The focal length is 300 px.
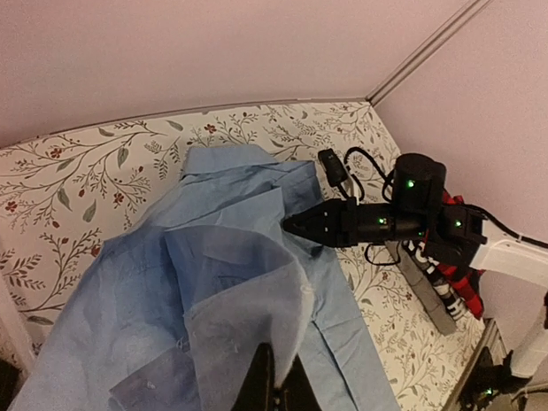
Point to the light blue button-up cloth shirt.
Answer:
(228, 275)

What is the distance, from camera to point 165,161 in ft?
1.309

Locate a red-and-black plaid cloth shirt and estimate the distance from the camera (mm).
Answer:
(460, 291), 496 mm

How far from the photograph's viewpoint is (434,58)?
0.633 metres

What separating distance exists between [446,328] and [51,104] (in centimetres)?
77.4

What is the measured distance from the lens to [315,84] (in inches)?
23.80

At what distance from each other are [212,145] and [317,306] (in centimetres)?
28.4

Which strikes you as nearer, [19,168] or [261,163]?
[19,168]

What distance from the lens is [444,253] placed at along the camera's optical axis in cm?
35.9

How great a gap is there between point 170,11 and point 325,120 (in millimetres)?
413

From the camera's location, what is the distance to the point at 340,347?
39.9cm

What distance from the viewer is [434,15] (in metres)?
0.508

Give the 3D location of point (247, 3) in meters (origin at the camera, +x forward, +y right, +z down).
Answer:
(0.320, -0.033, -0.252)

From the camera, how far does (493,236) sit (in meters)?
0.329

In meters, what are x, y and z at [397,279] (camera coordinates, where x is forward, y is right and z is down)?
(0.529, 0.235, 0.141)

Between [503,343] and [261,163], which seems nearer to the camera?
[261,163]

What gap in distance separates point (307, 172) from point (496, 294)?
26.16 inches

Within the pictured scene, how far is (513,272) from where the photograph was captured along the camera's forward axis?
323 mm

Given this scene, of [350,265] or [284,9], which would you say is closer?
[284,9]
